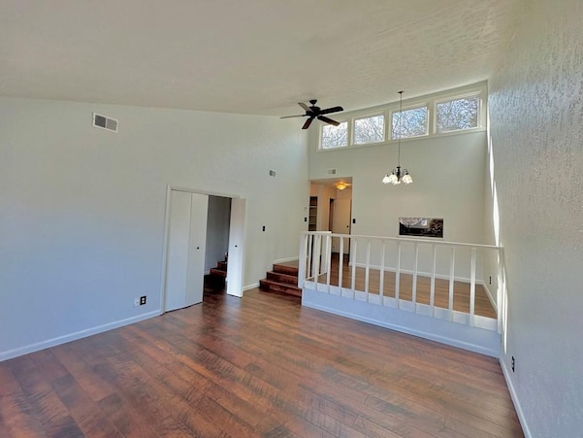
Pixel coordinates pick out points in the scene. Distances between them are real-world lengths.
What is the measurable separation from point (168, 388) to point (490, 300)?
16.2ft

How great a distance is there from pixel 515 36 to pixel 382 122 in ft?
15.2

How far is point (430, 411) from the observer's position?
2180mm

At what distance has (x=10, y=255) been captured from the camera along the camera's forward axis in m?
2.60

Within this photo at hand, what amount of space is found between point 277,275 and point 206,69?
443 cm

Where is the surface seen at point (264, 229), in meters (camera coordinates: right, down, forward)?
(-0.63, 0.24, 6.06)

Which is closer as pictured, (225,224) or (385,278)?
(385,278)

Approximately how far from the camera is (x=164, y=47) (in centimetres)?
195

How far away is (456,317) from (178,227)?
13.8 ft

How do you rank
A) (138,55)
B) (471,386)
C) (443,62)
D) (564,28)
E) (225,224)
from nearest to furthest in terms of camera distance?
1. (564,28)
2. (138,55)
3. (471,386)
4. (443,62)
5. (225,224)

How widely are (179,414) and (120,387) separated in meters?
0.70

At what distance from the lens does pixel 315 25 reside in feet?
6.35

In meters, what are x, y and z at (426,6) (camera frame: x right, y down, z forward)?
(0.98, -1.55, 1.91)

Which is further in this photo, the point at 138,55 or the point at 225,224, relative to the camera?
the point at 225,224

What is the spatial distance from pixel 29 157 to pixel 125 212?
1103 mm

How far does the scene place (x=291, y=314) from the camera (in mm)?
4327

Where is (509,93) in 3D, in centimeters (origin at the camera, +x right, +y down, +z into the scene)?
(226, -130, 273)

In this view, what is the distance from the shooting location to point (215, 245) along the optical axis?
6.93 metres

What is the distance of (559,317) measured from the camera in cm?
143

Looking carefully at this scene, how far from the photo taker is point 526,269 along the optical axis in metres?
2.08

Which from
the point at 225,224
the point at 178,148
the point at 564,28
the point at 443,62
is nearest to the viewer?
the point at 564,28

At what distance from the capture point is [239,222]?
5.37m

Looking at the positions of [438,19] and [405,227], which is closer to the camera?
[438,19]
